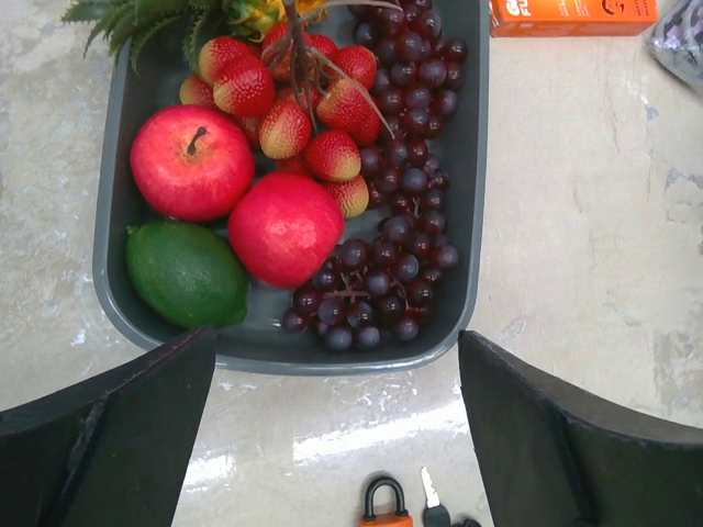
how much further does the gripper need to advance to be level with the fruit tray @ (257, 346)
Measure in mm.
82 mm.
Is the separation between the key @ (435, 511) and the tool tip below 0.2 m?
No.
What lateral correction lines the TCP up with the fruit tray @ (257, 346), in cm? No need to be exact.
Left 6 cm.
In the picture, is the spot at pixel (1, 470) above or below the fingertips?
Below.
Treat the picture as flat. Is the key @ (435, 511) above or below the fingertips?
Below.
